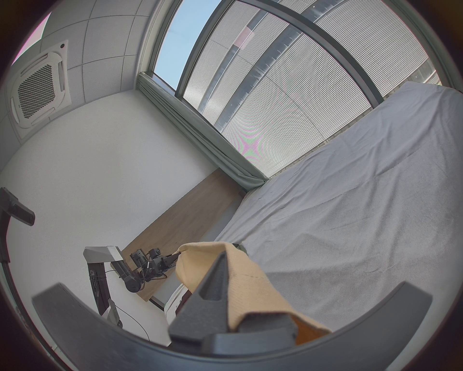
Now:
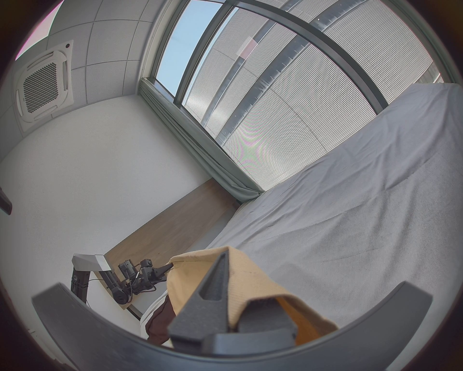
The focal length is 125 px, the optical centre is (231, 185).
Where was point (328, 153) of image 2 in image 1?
[328, 143]
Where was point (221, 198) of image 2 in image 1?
[228, 187]
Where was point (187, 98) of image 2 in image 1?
[187, 90]
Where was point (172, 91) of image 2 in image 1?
[172, 84]
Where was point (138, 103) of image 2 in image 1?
[137, 98]
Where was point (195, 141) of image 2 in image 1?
[200, 134]
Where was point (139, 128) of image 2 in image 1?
[143, 123]
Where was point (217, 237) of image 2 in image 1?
[229, 223]
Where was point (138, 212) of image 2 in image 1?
[151, 206]
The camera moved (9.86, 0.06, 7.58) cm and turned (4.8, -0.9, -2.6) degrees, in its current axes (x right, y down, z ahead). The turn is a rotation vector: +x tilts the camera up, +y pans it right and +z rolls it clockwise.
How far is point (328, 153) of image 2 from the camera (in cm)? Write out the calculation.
Same point in image 1: (328, 143)
Lens distortion: too large to triangulate
Depth by eye ≈ 72.0 cm
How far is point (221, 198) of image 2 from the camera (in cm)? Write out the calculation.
Same point in image 1: (228, 187)
Lens distortion: small
With the camera's turn undone = (228, 187) rotated by (-4.8, 0.9, 2.6) degrees = (230, 197)
Shift in x = 230 - 221 = 9 px, too small to triangulate
Depth by eye ≈ 139.8 cm
